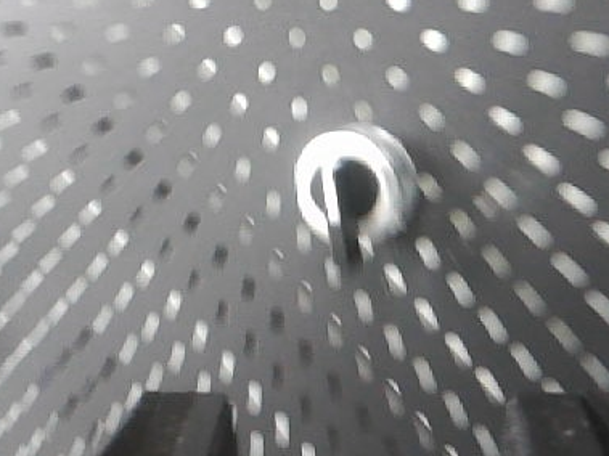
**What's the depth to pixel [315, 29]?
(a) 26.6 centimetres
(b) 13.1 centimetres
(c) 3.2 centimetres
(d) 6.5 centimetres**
(a) 26.6 centimetres

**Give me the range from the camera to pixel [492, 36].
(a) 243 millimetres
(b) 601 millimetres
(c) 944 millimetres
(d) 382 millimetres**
(a) 243 millimetres

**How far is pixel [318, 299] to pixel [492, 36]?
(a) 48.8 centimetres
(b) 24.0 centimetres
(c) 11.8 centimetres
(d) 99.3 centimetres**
(c) 11.8 centimetres

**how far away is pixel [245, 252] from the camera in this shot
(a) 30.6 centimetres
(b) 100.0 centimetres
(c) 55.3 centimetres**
(a) 30.6 centimetres

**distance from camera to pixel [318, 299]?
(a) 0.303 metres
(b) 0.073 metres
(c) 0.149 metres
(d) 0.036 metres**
(a) 0.303 metres

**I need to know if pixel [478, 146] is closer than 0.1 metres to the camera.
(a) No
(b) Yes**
(a) No

